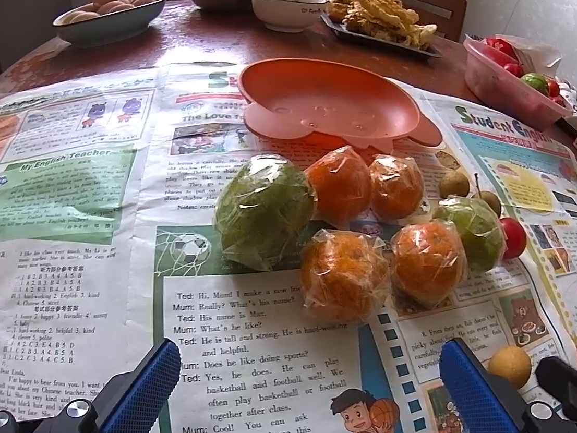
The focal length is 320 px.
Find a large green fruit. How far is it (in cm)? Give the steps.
Pixel: (266, 205)
Edges: (229, 259), (294, 165)
Size in pixels = √((294 - 229)² + (259 - 165)²) = 114 px
Actual size ≈ 5.2 cm
Depth = focal length × actual size / size in pixels = 320 × 5.2 / 114 = 14.6 cm
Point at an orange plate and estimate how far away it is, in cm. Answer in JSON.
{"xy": [298, 97], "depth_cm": 26.1}
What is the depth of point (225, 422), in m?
0.117
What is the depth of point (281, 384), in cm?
13.2
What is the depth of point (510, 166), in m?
0.293
